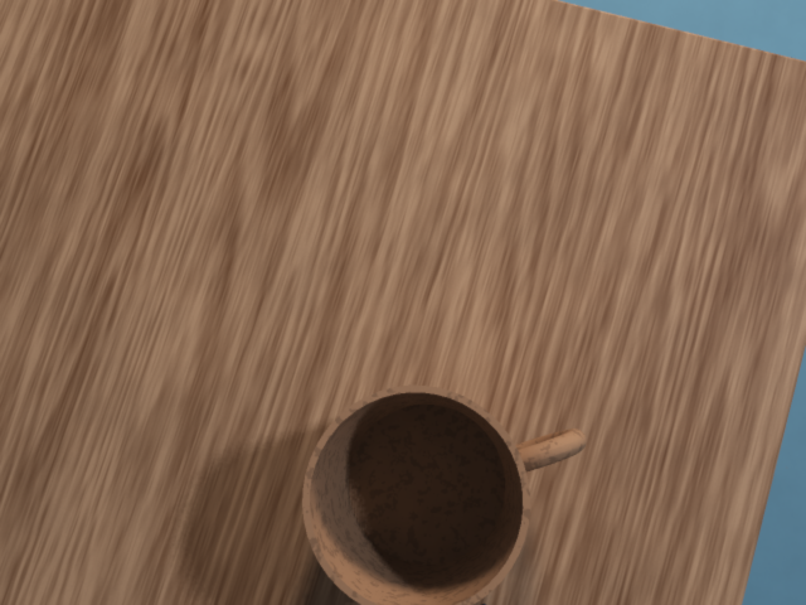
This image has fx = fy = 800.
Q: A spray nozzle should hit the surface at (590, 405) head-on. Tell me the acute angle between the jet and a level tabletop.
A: 90°
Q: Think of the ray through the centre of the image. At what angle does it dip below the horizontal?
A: 80°
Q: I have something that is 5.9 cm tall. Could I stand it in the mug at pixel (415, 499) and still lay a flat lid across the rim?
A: yep
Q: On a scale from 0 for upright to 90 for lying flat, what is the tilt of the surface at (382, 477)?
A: 90°
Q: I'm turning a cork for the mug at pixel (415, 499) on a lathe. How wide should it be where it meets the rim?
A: 8.6 cm
